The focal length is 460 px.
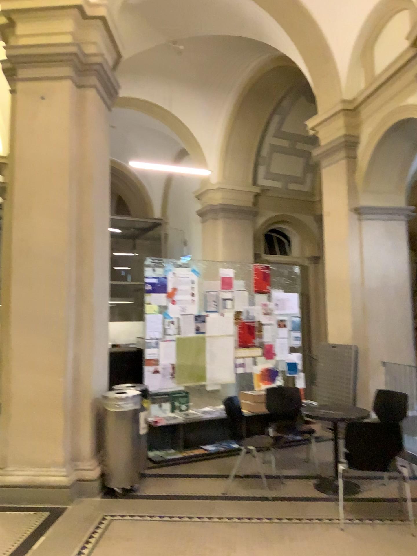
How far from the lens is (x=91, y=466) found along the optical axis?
173 inches

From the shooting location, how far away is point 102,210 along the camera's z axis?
4879mm

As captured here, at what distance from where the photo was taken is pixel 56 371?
4258 millimetres

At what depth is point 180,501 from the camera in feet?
13.3

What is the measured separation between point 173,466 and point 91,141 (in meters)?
3.49

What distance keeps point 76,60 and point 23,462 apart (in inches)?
152

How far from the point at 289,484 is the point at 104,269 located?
2.81 meters

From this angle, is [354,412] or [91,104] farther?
[91,104]

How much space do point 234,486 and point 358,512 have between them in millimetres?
1125

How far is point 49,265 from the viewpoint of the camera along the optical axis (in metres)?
4.34

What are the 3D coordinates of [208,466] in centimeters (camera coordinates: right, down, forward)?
(-1, 200, 485)

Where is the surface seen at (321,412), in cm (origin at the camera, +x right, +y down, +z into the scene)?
(104, 126, 429)

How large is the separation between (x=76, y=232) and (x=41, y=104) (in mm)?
1302

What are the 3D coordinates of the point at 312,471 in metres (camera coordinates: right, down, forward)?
(1.03, 1.95, 4.62)

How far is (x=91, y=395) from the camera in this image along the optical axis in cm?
457

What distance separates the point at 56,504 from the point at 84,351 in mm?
1334

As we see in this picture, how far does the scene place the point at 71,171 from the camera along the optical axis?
4477 mm

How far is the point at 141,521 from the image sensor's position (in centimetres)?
369

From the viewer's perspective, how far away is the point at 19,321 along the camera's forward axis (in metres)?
4.32
